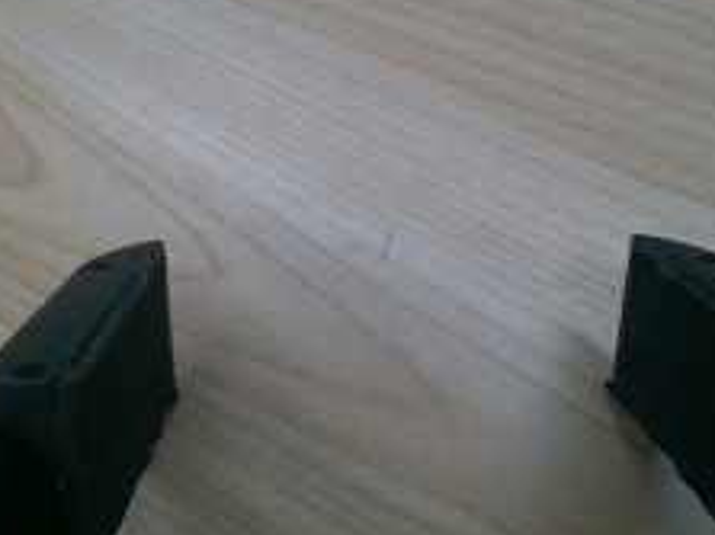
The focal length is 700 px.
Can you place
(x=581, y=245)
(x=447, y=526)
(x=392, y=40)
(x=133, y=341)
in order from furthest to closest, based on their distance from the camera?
1. (x=392, y=40)
2. (x=581, y=245)
3. (x=447, y=526)
4. (x=133, y=341)

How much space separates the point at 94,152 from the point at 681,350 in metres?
0.10

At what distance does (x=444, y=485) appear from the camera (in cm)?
10.0

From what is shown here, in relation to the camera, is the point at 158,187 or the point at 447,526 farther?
the point at 158,187

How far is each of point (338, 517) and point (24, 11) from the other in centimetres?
11.9

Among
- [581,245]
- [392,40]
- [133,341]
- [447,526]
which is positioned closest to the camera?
[133,341]

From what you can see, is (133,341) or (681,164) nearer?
(133,341)

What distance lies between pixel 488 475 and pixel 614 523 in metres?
0.02

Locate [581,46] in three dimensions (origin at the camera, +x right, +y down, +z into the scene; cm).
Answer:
(4.5, -4.5, 14.0)

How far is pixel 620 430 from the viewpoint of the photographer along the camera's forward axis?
0.10 metres

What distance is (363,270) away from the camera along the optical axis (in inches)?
4.55

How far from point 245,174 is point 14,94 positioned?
0.05 meters

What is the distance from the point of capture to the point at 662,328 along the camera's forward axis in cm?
8.2

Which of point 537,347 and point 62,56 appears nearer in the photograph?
point 537,347

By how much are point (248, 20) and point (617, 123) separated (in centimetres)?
7.6

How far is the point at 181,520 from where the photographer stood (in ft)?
0.32

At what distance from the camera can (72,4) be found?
0.14 m

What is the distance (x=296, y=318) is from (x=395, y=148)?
0.04m

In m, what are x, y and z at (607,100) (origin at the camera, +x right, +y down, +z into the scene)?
(0.048, -0.032, 0.134)

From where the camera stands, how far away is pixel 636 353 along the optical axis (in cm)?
8.7

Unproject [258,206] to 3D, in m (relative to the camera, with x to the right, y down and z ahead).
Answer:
(-0.017, -0.011, 0.121)

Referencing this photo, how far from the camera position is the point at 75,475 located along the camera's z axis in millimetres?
61

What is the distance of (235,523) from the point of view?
0.10m
